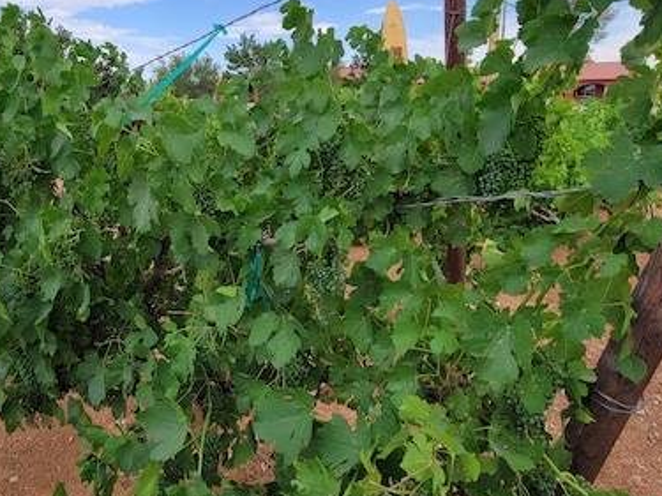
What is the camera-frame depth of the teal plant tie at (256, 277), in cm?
146.8
